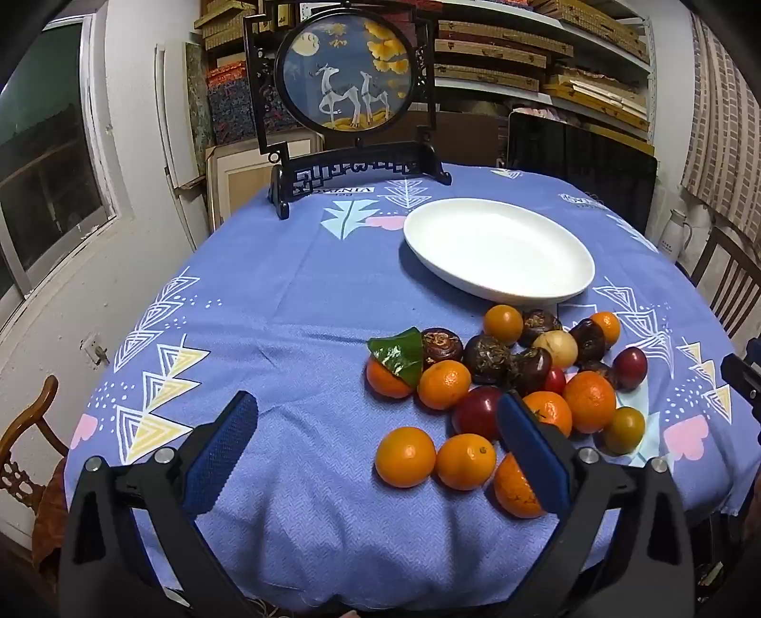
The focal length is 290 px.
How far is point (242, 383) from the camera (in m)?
0.222
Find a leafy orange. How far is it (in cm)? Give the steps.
Position in the image: (388, 376)
Edges: (366, 368), (403, 398)
Apparent size = √((403 − 366)² + (398 − 368)²) = 48 px
True size ≈ 3.5 cm
Distance from the camera = focal length × true size ÷ apparent size = 290 × 3.5 ÷ 48 = 21.1 cm
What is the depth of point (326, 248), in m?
0.393
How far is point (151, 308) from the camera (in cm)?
29.5
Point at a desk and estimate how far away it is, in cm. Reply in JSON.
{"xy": [286, 304], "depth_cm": 30.3}
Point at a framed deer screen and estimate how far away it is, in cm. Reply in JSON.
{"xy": [345, 75], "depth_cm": 44.1}
